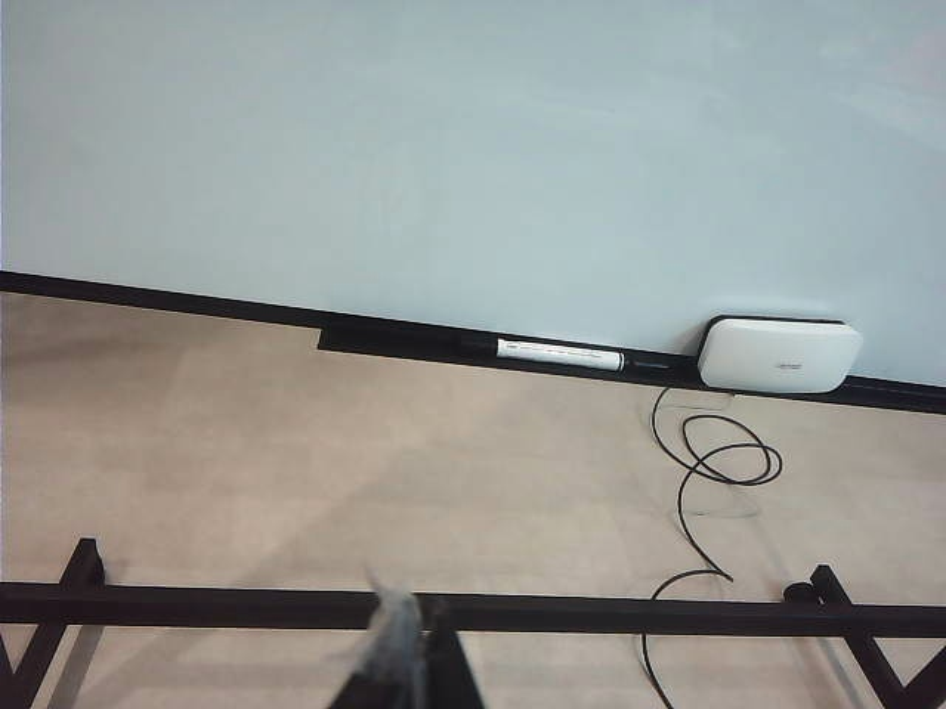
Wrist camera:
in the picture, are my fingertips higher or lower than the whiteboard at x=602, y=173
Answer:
lower
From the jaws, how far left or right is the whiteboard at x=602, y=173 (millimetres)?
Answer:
88 right
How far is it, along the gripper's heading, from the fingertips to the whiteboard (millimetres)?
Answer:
418
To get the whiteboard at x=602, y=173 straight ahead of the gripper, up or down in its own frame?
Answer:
down
